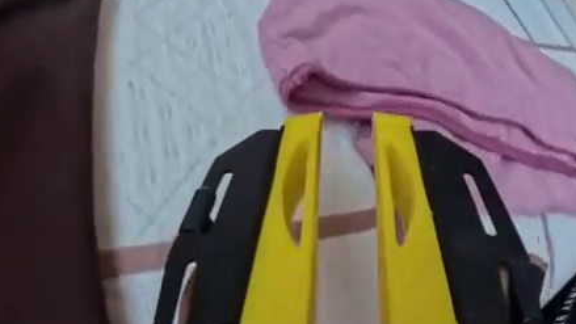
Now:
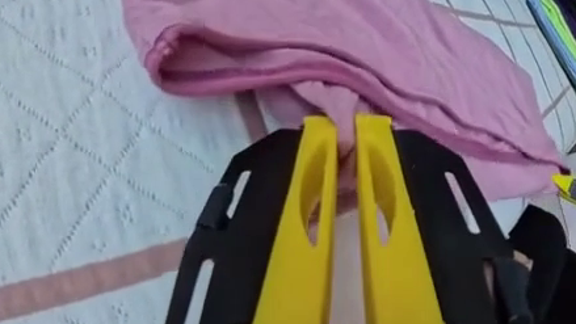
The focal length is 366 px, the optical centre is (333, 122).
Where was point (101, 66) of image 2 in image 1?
[250, 83]
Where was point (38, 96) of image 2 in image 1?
[204, 102]
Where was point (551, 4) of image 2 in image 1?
out of view
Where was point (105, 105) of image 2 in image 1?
[255, 113]
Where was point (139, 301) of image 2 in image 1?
hidden
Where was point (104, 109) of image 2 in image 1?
[254, 115]
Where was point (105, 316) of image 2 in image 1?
hidden
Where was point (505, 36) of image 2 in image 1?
out of view
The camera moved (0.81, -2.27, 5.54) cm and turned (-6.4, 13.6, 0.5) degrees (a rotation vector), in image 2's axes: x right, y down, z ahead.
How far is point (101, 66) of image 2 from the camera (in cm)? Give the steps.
In image 1: (250, 83)
Lens distortion: too large to triangulate
Depth ~ 17.0 cm
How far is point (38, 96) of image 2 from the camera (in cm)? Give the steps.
In image 1: (204, 102)
Lens distortion: too large to triangulate
Depth ~ 14.2 cm
